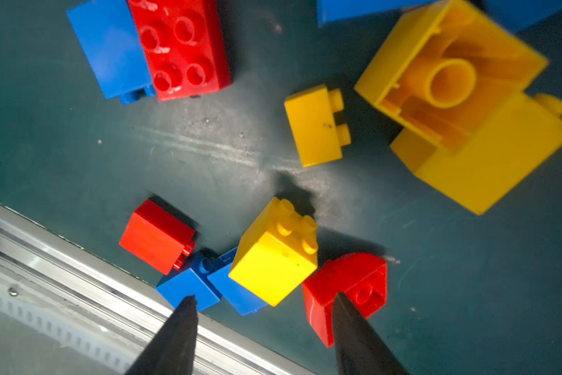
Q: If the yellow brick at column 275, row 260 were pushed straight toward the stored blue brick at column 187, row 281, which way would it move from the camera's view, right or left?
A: Left.
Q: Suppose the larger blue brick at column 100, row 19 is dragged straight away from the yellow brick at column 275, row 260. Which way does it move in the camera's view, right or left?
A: Left.
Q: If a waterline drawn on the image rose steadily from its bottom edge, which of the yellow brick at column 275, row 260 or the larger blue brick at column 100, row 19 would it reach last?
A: The larger blue brick.
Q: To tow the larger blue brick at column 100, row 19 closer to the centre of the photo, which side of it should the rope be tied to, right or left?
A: Right.
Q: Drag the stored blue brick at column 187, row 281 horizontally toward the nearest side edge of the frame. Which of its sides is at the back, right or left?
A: Right.
